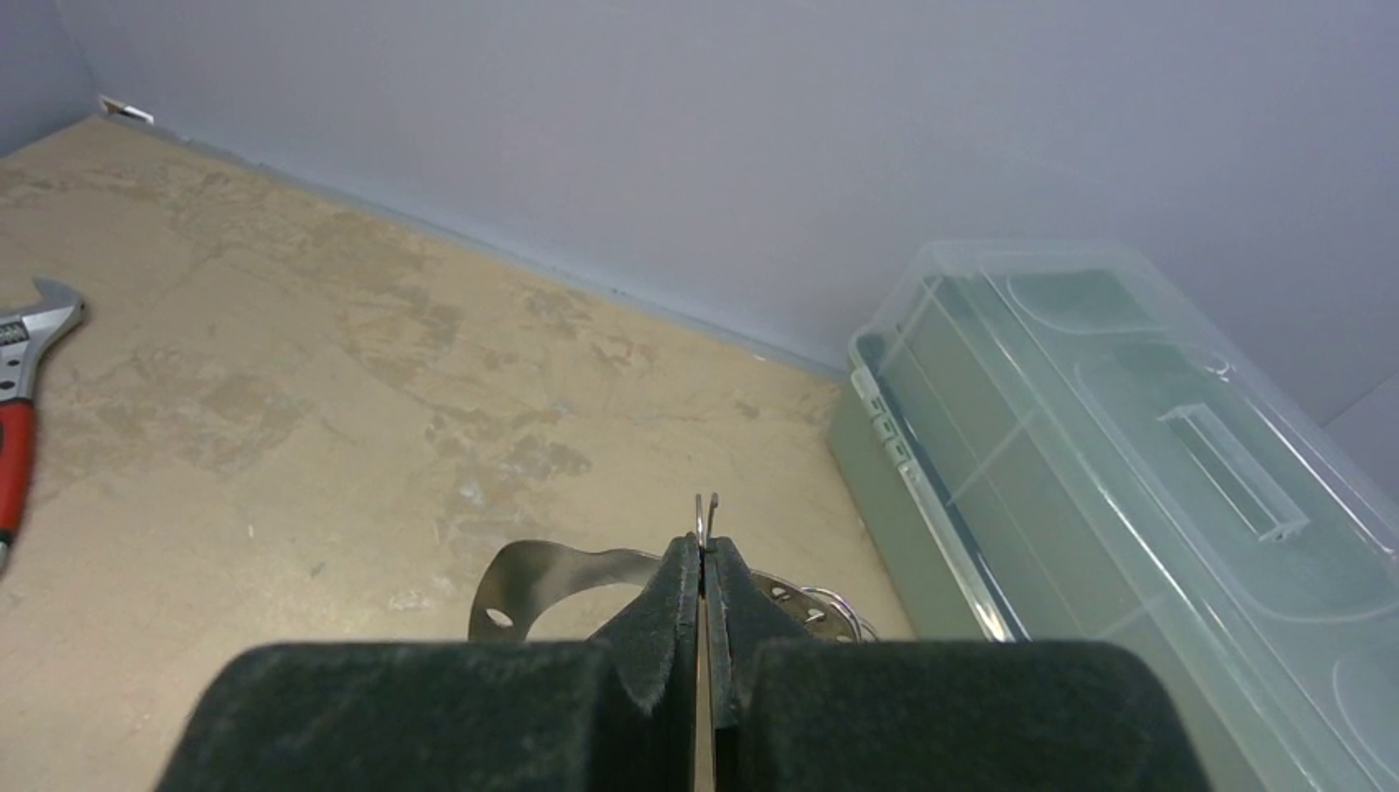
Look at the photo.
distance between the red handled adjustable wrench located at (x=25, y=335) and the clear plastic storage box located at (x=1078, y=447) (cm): 69.6
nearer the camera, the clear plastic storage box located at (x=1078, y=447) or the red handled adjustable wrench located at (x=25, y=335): clear plastic storage box
